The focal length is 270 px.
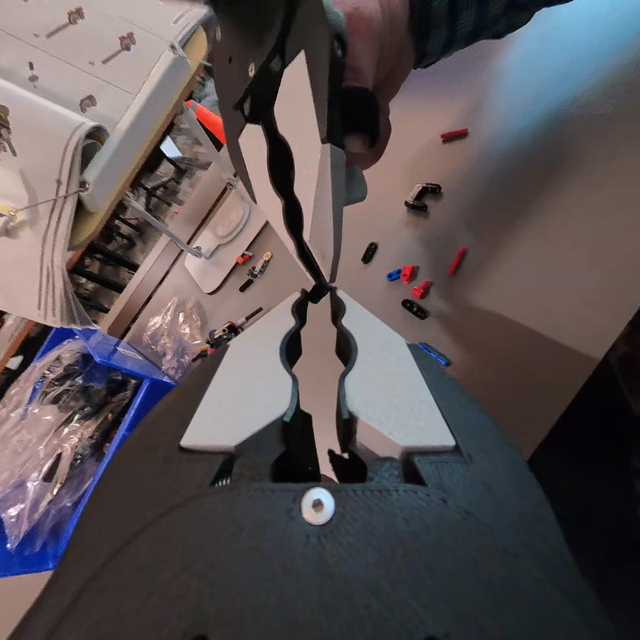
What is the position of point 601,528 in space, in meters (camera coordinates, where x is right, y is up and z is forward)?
(0.180, -0.133, 0.171)

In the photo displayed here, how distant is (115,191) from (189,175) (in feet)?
12.609

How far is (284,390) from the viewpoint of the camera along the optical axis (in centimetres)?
7.7

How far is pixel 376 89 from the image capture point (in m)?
0.177

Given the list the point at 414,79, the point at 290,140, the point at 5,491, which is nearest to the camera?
the point at 290,140

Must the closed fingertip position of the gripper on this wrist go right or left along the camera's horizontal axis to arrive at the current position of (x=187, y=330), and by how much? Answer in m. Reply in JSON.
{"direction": "left", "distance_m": 0.195}

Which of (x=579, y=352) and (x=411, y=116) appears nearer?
(x=579, y=352)

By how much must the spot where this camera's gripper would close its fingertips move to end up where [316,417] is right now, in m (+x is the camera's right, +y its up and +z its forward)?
(-0.003, -0.098, 0.075)

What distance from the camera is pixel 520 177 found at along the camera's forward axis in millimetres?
208

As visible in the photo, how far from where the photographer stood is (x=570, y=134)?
0.199m

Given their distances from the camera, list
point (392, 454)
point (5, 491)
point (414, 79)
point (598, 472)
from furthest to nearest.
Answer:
point (414, 79) > point (5, 491) > point (598, 472) > point (392, 454)

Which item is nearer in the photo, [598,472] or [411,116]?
[598,472]

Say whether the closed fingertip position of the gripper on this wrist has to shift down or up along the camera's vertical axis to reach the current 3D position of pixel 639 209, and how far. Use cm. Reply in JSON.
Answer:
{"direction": "up", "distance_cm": 5.0}

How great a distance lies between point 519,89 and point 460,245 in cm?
16.1

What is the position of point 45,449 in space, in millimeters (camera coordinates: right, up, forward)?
(-302, -143, 295)

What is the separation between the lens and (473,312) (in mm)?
189

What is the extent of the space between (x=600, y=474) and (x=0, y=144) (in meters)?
0.545

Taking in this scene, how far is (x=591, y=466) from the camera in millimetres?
154

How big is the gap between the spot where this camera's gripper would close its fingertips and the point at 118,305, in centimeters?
67.2

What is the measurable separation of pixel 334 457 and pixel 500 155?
0.280 m

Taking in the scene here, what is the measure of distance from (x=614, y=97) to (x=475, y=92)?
0.377 ft

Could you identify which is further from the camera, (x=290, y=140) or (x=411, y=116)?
(x=411, y=116)

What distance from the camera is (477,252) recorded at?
205 millimetres

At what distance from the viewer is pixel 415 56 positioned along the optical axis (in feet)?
0.585

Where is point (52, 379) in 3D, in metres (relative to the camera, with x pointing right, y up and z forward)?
(-0.289, -0.064, 0.291)

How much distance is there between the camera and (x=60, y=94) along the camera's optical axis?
287mm

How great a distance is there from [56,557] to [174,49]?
55.8cm
